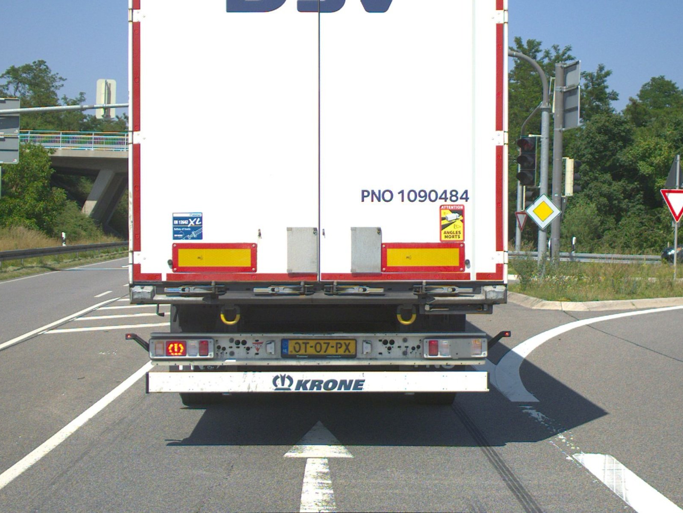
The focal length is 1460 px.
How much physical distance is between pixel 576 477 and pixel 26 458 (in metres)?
3.65

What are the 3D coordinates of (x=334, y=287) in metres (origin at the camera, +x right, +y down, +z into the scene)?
(-0.05, 0.21, 9.93)

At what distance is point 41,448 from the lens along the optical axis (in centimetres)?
1014

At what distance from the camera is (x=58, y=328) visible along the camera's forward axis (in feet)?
71.3

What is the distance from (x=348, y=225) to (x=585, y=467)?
2303 millimetres

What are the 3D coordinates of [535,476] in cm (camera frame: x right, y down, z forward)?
(122, 138, 923)

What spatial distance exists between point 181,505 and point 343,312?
383 cm

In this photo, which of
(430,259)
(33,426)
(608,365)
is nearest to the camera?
(430,259)

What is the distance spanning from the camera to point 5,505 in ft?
26.9

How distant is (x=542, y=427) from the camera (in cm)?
1139

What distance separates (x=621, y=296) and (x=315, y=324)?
1744 centimetres

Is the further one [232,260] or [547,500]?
[232,260]

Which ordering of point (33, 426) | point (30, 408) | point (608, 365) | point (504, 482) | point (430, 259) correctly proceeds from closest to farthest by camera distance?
point (504, 482)
point (430, 259)
point (33, 426)
point (30, 408)
point (608, 365)

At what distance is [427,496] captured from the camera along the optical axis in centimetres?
855

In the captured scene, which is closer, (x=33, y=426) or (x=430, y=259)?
(x=430, y=259)

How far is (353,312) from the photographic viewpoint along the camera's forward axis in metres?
11.8

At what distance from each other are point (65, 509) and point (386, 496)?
1843mm

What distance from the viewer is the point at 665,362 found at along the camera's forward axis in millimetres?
17058

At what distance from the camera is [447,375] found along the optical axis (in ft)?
40.0

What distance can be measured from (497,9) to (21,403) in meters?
5.65

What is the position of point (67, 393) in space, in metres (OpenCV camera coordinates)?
(-2.51, 1.25, 13.42)

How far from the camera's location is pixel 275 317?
11.8 m

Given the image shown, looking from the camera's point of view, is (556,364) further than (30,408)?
Yes
